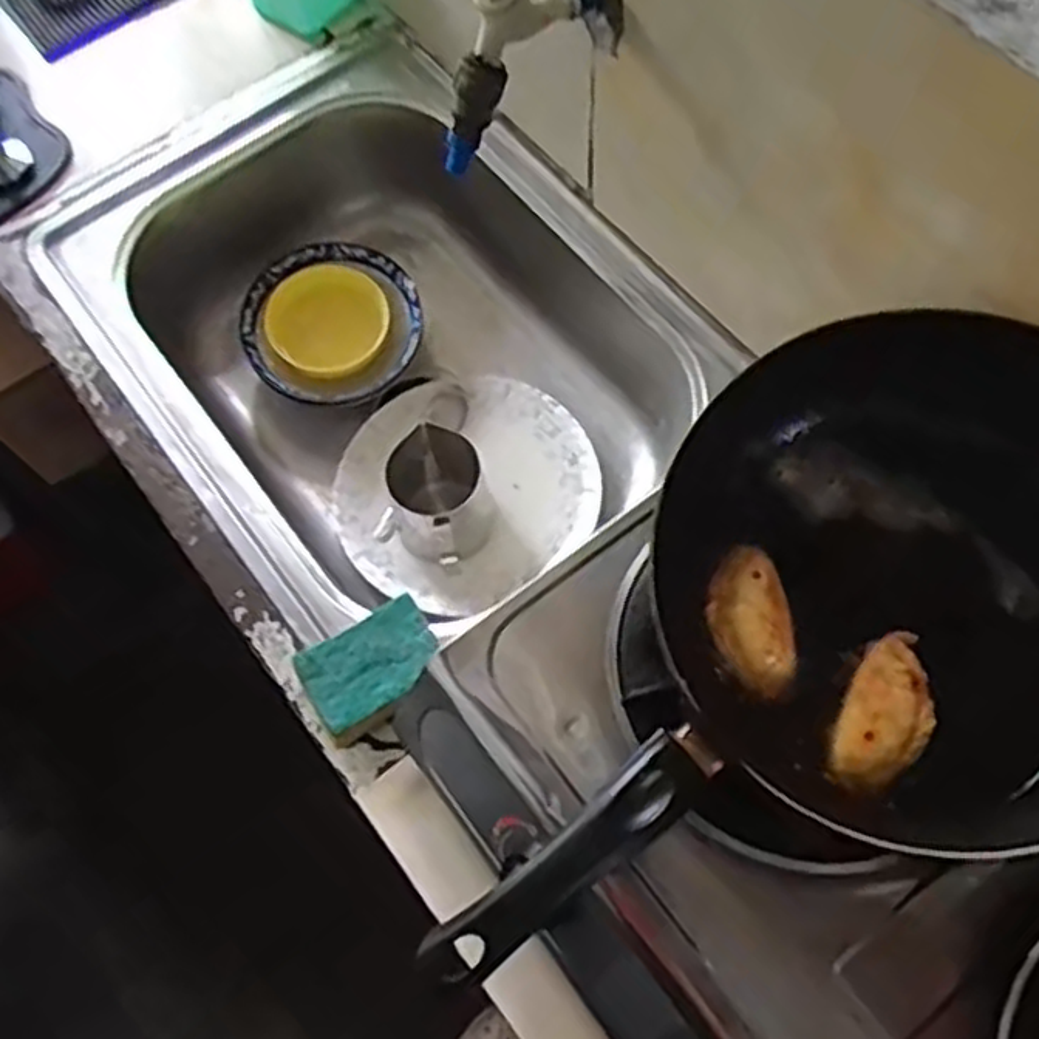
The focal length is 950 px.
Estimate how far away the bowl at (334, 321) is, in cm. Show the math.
Opposite edges: (261, 321), (391, 321)
True size ~ 12.6 cm
Apparent size = 391 - 261 = 130 px
Depth = focal length * true size / apparent size = 950 * 12.6 / 130 = 92.1 cm
